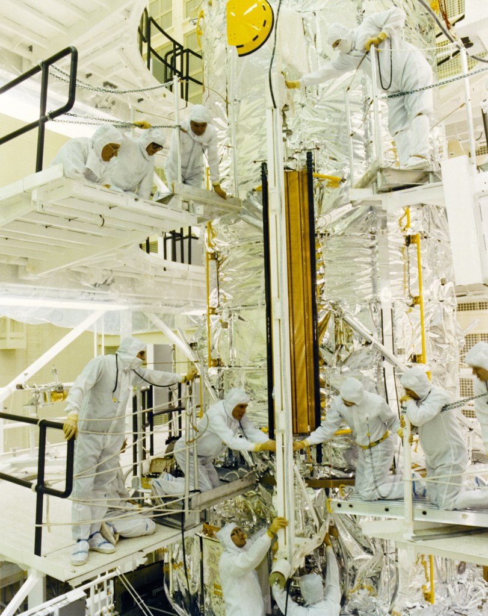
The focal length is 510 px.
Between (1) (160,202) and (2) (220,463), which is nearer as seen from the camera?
(1) (160,202)

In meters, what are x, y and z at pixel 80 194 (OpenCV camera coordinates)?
(-1.16, -0.81, 3.65)

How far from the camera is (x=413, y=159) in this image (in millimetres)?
4012

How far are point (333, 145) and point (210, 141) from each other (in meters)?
1.28

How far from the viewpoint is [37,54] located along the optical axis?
5906 mm

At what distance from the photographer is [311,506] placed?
4168mm

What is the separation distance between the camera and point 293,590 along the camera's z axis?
181 inches

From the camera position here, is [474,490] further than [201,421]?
No

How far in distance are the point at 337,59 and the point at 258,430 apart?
3.38m

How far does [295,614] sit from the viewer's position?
431 centimetres

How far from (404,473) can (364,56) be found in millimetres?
3343

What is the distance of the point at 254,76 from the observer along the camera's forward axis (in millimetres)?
5535

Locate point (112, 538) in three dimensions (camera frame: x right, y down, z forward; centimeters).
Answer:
(-101, 177, 395)

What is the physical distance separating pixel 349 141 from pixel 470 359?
7.39ft

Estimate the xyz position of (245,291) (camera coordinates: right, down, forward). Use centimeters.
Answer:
(2, -17, 541)

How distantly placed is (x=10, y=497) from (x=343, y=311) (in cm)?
383

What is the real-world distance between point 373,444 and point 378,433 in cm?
10

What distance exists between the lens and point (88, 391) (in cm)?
417

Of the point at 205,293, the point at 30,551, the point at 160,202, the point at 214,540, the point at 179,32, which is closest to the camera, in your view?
the point at 30,551

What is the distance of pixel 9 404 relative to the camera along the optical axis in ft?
36.3

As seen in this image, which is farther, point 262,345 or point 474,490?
point 262,345

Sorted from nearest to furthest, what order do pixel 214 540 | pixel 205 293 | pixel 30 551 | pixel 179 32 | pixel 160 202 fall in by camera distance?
pixel 30 551, pixel 160 202, pixel 214 540, pixel 205 293, pixel 179 32

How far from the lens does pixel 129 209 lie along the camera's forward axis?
4.19 meters
